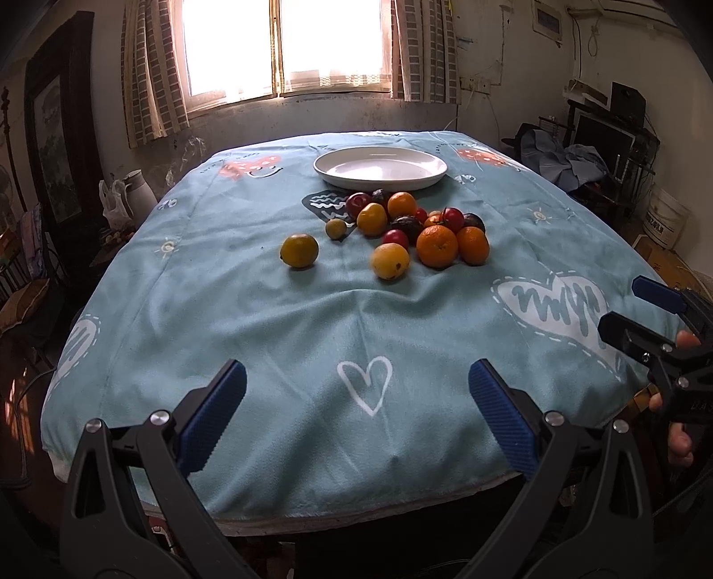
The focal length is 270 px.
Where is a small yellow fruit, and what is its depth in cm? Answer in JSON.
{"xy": [390, 260], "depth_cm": 26.5}
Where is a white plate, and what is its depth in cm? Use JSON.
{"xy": [367, 169], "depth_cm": 51.5}
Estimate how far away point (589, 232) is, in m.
0.338
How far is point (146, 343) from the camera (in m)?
0.204
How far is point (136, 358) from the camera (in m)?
0.188
